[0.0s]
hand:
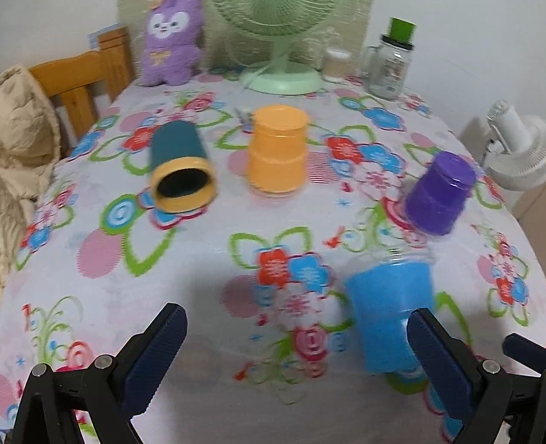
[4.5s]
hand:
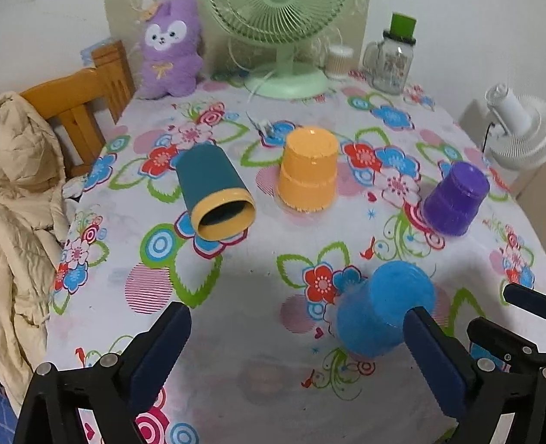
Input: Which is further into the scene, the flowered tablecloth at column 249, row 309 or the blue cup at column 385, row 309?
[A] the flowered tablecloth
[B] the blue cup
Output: A
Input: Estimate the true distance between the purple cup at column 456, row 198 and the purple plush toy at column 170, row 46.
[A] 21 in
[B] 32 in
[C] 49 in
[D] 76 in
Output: A
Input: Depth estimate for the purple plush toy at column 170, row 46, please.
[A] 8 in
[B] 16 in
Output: B
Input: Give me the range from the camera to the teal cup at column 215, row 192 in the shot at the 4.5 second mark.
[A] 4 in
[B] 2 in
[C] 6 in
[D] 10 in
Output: D
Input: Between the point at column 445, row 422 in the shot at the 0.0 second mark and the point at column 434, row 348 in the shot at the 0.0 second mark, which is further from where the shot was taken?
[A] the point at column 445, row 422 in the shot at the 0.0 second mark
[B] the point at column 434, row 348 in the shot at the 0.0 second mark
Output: A
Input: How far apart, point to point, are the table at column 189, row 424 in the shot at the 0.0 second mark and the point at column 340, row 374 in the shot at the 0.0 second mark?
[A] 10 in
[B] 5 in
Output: B
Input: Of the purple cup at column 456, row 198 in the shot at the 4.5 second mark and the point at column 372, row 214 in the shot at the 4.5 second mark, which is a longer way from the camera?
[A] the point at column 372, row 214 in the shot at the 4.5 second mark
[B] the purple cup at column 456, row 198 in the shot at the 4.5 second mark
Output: A
